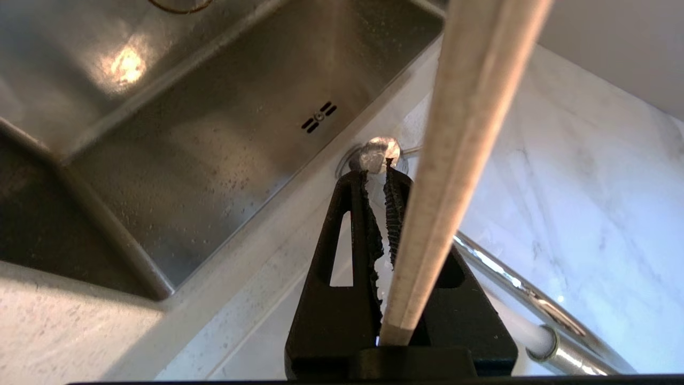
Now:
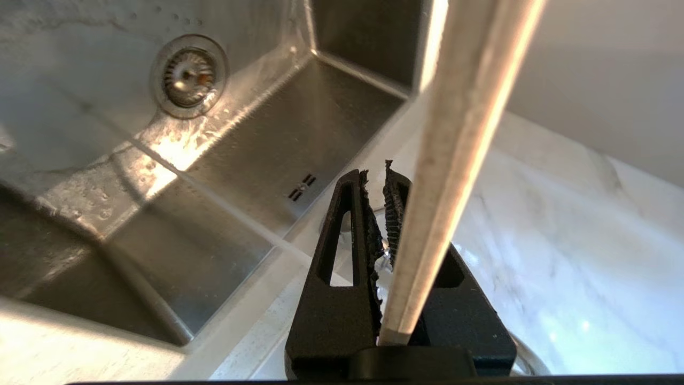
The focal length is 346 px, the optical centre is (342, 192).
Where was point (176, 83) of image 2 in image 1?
out of view
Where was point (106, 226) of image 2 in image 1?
[64, 144]
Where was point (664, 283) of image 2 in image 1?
out of view
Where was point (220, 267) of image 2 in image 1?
[212, 206]
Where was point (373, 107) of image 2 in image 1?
[410, 28]
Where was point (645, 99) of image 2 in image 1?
out of view
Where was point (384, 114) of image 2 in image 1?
[423, 38]
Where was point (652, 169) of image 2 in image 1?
out of view
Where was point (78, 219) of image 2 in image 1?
[22, 128]
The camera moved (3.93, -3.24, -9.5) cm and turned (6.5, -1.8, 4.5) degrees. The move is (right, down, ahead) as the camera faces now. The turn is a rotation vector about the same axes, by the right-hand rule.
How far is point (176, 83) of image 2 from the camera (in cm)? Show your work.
Same point in image 1: out of view, so can't triangulate
Depth: about 45.1 cm
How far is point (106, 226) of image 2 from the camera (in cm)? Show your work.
Same point in image 1: (64, 144)
Lens distortion: small
Without the rotation = (64, 144) rotated by (-6.5, 1.8, -4.5) degrees = (82, 205)
Shift in x = 82 - 106 = -24 px
Pixels from centre = 82 - 342 = -260 px
Depth = (focal length * move right - pixels from centre * move ahead) / shift = (346 * 3.93 - (-260) * (-9.5)) / (-24) = (1359.78 - 2470) / (-24) = -1110.22 / (-24) = 46.3 cm
